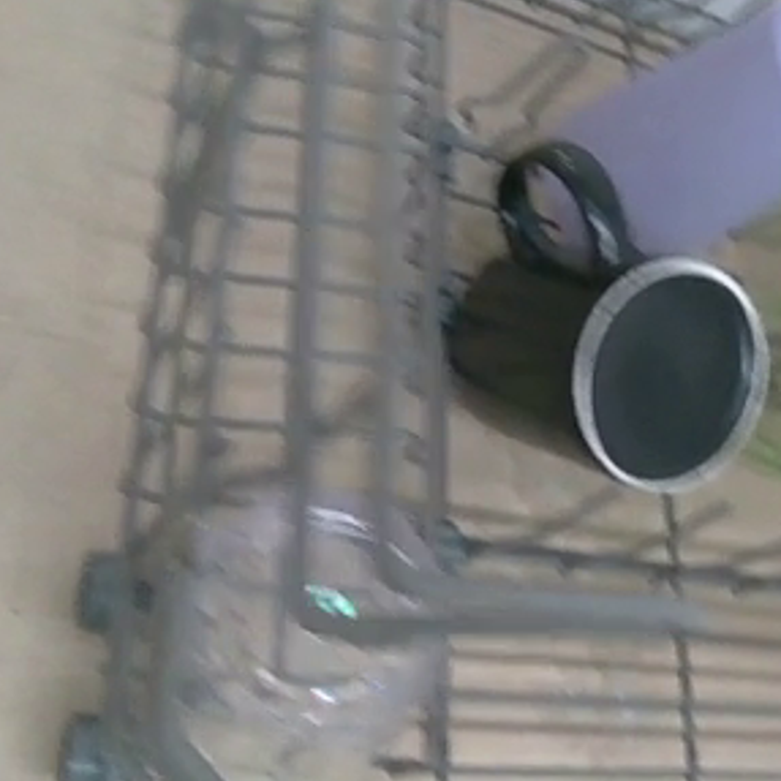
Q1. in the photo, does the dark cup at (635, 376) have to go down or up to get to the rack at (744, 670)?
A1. down

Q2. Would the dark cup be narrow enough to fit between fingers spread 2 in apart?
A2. no

